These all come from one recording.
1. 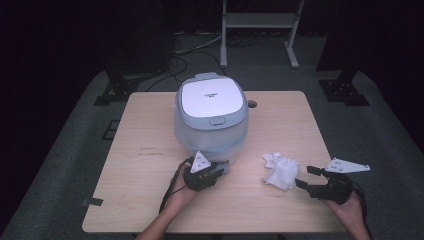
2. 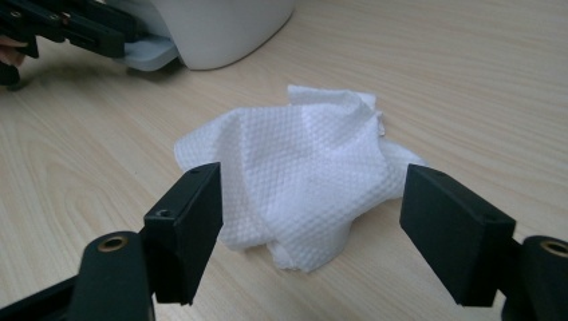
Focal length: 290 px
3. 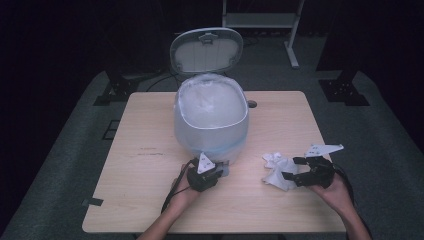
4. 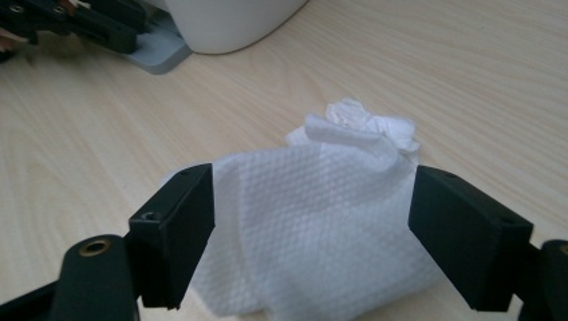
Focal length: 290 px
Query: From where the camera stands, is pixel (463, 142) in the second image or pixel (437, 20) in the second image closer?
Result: The closer one is pixel (463, 142) in the second image.
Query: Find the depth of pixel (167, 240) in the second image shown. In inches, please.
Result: Its depth is about 2.6 in.
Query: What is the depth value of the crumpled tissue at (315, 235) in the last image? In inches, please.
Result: It's 5.1 in away.
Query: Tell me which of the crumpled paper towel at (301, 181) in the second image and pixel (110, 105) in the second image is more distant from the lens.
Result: Pixel (110, 105) in the second image is further.
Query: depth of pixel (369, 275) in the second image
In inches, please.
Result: Looks like 5.8 in.
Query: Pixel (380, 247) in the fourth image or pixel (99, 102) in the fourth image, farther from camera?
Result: Probably pixel (99, 102) in the fourth image.
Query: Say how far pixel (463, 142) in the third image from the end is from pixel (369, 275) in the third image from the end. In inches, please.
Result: ~4.6 in
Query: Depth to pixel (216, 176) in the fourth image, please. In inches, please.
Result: Maybe 4.7 in.
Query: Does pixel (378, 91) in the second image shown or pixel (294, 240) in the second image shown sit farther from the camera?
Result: Pixel (378, 91) in the second image shown is more distant.
